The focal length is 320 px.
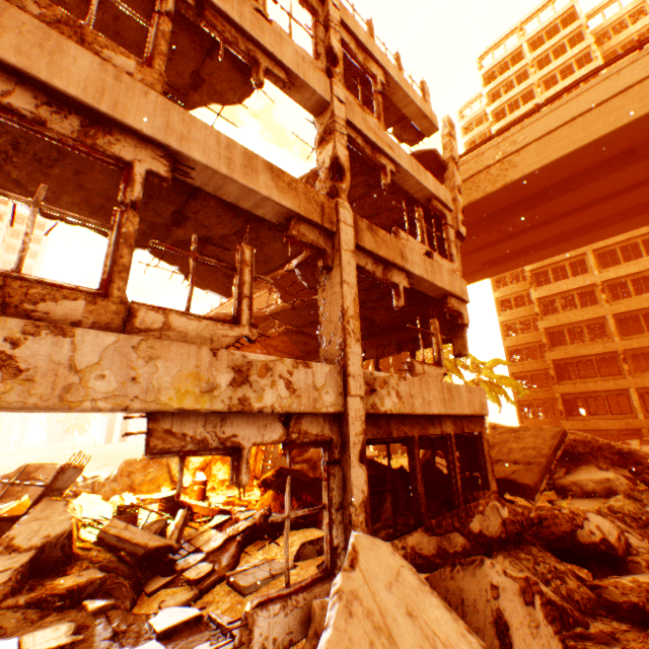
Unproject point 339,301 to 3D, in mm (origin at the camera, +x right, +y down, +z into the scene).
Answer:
(237, -368, 5234)

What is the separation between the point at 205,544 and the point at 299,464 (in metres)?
10.1

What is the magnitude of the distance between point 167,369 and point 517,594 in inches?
168

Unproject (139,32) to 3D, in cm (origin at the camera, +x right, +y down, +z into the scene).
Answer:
(-313, -493, 548)

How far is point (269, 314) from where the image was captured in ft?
35.5

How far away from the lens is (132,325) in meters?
3.19

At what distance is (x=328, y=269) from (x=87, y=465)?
6426 centimetres

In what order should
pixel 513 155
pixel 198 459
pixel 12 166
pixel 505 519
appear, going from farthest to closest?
1. pixel 513 155
2. pixel 198 459
3. pixel 505 519
4. pixel 12 166

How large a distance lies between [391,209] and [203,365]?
8349 mm

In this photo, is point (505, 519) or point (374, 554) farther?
point (505, 519)

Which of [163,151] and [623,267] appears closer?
[163,151]

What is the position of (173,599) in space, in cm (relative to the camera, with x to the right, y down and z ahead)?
(-242, 442, 521)

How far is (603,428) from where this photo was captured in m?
25.9

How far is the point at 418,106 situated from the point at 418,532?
11.3m

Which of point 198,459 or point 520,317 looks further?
point 520,317

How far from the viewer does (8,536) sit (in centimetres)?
585

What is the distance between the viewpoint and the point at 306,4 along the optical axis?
23.5ft

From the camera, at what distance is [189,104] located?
6695 mm

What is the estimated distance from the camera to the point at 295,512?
399 cm

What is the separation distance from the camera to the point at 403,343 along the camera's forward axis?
10898 mm

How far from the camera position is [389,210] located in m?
10.0

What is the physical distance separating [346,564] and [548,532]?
4247mm

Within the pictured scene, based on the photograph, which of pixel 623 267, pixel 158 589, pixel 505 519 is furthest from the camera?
pixel 623 267
